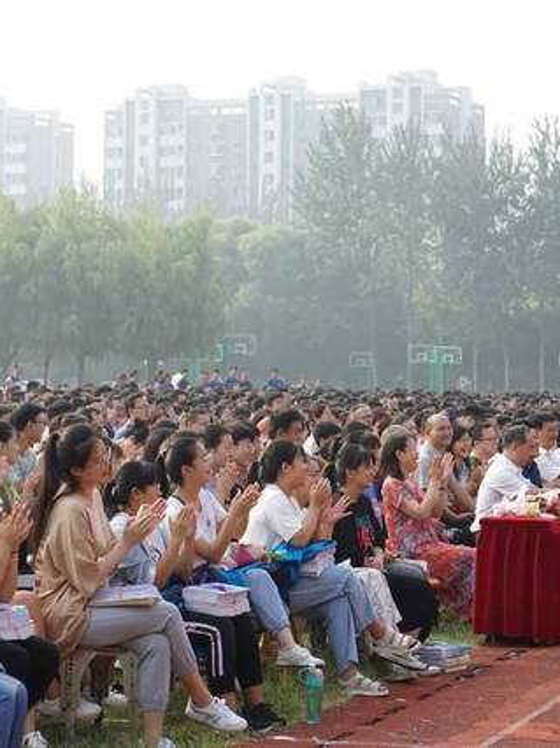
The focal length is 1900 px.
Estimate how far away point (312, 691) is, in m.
9.672
